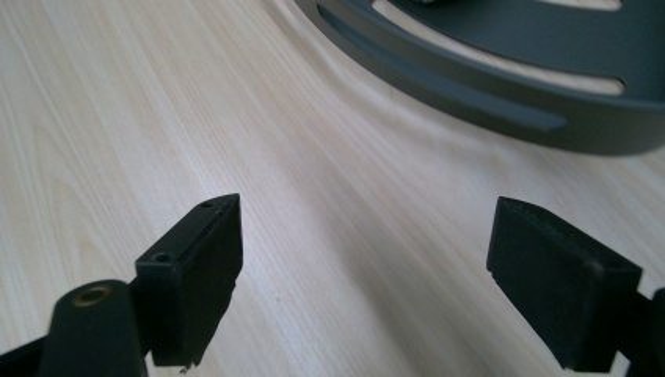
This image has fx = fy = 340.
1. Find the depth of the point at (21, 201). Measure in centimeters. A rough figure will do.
19 centimeters.
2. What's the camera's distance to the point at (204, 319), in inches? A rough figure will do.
3 inches.
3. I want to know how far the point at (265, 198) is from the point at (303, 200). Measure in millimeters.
19 millimeters.
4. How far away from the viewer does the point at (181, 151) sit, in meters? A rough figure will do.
0.18 meters.
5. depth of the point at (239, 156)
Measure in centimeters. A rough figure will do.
17 centimeters.
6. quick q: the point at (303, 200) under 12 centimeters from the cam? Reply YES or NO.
NO.
